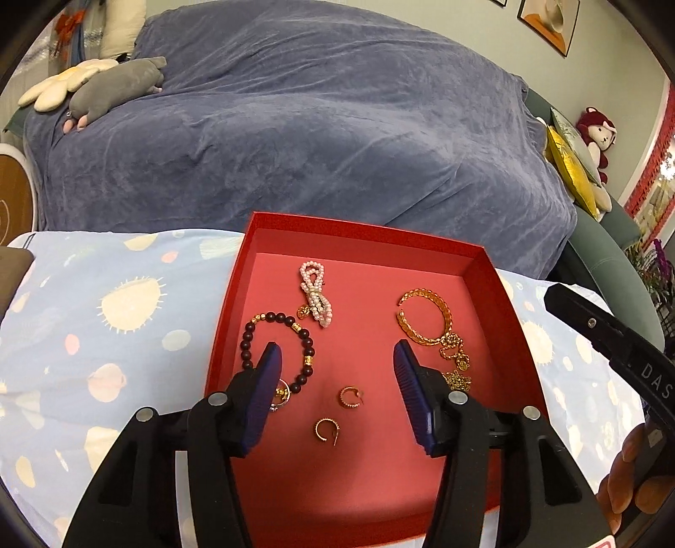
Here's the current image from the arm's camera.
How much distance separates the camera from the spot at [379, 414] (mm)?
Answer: Close to 175 mm.
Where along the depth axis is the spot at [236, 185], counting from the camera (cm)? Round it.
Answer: About 60 cm from the camera.
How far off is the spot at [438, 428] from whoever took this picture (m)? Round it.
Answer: I'd say 0.07 m.
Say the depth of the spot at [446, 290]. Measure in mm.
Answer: Close to 268 mm.
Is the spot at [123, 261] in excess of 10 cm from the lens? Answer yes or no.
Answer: Yes
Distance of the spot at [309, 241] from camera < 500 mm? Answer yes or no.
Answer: Yes
